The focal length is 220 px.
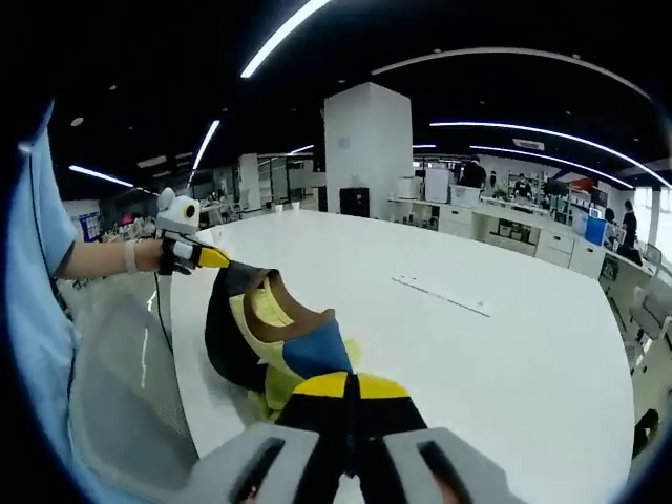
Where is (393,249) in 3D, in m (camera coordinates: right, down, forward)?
(0.174, -0.075, 0.834)

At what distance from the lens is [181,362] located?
0.966 feet

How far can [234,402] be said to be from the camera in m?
0.242

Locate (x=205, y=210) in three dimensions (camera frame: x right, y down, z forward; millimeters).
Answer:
(-3361, -1381, 4309)

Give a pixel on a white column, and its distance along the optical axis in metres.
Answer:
[365,147], 2.729 metres

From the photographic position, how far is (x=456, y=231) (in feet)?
7.118

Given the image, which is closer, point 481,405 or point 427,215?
point 481,405

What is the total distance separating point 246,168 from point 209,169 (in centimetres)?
119.3

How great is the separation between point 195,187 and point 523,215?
7205 mm

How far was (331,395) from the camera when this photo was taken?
0.283 ft

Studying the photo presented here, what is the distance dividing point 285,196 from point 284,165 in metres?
0.885

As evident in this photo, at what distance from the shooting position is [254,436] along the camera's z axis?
0.166 ft

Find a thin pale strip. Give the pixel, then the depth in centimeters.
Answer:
(441, 295), 50.0 centimeters

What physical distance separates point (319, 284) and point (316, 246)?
34.6 cm

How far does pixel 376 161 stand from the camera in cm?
274.9

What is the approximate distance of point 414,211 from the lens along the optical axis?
10.396ft

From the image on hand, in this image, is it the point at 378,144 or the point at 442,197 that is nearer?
the point at 442,197

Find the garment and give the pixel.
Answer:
[268,320]

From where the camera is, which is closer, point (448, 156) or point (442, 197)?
point (442, 197)

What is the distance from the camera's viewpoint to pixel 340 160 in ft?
10.031

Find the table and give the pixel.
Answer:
(504, 357)
